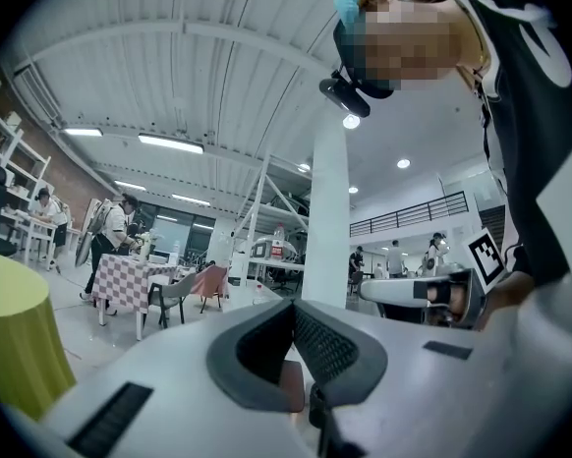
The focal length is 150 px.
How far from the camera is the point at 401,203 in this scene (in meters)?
5.71

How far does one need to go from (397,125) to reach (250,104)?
4.35 meters

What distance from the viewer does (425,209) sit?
187.50 inches

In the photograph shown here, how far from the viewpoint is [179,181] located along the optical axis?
3.61 m

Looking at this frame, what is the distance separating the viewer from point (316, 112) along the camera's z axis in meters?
1.62

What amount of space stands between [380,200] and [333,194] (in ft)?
23.64

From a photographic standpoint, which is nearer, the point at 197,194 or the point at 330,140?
the point at 330,140

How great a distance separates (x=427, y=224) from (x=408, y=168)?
240.4 centimetres

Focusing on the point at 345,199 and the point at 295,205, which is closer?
the point at 345,199

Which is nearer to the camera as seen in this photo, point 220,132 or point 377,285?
point 377,285

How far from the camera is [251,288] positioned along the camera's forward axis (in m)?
1.89

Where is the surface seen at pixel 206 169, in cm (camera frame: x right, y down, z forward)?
(-183.8, -138.3, 309.5)

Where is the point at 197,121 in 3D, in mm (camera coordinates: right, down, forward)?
(-1377, -1665, 1806)

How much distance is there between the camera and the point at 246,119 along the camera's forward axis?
182.0 centimetres

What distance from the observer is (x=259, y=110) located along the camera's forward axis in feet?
5.48

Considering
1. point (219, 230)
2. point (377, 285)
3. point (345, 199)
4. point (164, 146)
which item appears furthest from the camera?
point (219, 230)

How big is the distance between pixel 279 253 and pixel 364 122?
468.1cm

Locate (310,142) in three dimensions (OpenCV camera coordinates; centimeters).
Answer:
(37.6, -137.3, 213.1)

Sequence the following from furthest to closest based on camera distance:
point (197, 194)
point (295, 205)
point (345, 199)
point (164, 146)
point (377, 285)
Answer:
point (197, 194)
point (164, 146)
point (295, 205)
point (345, 199)
point (377, 285)

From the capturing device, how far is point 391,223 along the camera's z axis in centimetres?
602.5

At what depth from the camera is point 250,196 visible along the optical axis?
1.97m

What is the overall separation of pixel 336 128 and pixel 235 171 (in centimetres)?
246.3

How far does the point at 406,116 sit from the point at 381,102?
2.920 ft
